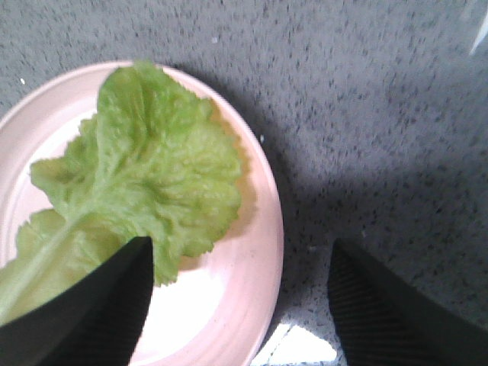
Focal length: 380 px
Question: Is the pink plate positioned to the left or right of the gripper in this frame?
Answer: Left

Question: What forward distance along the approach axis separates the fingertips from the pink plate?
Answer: 52 millimetres

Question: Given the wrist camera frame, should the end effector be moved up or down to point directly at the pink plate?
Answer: Down

